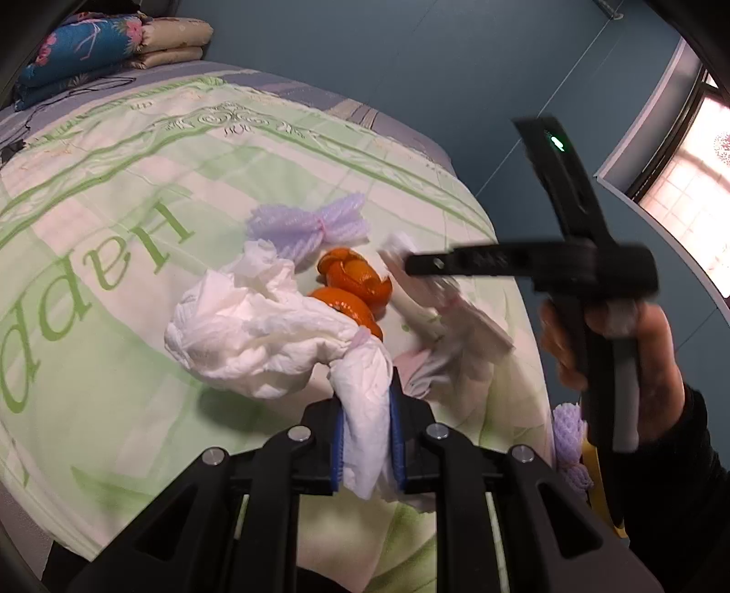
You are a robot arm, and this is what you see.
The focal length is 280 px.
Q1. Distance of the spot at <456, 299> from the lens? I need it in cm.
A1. Somewhere near 21.6 cm.

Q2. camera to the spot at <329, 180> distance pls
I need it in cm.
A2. Approximately 37.1 cm.

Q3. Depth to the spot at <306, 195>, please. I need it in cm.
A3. The camera is 32.3 cm from the spot at <306, 195>.

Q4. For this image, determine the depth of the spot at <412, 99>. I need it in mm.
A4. It's about 1245 mm away.

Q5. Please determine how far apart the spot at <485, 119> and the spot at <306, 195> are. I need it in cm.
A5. Roughly 153.4 cm.

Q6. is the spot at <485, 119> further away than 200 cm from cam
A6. No

